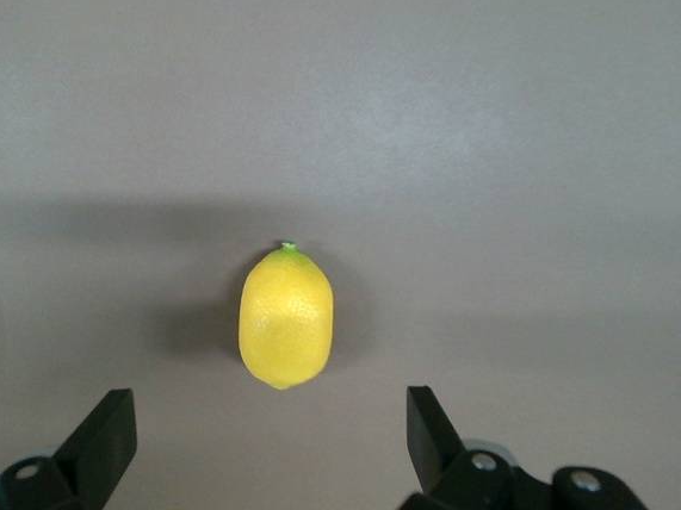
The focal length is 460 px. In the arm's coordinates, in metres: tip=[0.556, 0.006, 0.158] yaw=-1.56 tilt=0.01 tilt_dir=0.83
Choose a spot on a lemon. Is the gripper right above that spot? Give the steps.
Lemon: at (288, 298)
Where the gripper would land: (282, 311)
Error right in the picture ≈ 0.003 m
Error up in the picture ≈ 0.007 m
Picture right, in the arm's axes = (cos(yaw), sin(yaw)) = (cos(-1.56), sin(-1.56)) = (0.011, -1.000)
Picture up, in the arm's axes = (-sin(yaw), cos(yaw)) = (1.000, 0.011)
Move = error right * picture right + error up * picture up = 0.003 * (0.011, -1.000) + 0.007 * (1.000, 0.011) = (0.007, -0.003) m
Goal = tip + move = (0.556, 0.006) + (0.007, -0.003) = (0.563, 0.003) m
Length of the move = sqrt(0.007^2 + (-0.003)^2) = 0.008 m
Lined up (within 0.02 m)? 0.008 < 0.02, so yes
